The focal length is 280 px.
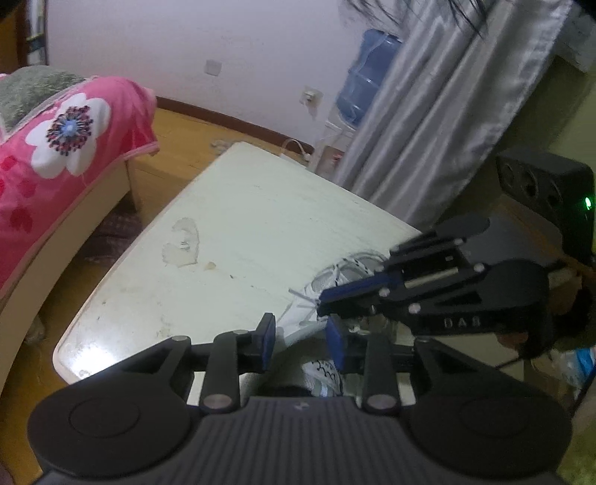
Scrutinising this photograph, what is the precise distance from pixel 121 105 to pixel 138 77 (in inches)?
42.83

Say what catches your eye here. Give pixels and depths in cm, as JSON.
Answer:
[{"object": "scuffed cream counter", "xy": [238, 239], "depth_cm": 30.8}]

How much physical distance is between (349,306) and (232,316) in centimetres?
12.4

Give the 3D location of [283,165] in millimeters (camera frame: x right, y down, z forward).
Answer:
(-25, -136, 403)

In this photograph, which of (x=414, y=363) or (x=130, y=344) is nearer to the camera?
(x=414, y=363)

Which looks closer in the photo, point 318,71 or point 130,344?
point 130,344

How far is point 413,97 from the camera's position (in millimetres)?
660

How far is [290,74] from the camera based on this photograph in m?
1.050

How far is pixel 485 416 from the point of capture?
4.4 centimetres

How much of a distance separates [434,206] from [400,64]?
446 mm

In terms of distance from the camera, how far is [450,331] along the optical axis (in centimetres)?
13.1

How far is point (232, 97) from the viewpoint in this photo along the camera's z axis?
1214 millimetres

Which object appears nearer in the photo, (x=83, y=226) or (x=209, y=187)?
(x=209, y=187)

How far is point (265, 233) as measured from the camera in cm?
32.3

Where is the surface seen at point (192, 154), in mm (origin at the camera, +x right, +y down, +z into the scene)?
(-502, -471, 1166)

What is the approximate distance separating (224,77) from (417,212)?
111.2 cm

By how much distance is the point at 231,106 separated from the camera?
1.253 meters

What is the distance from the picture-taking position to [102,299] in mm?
220
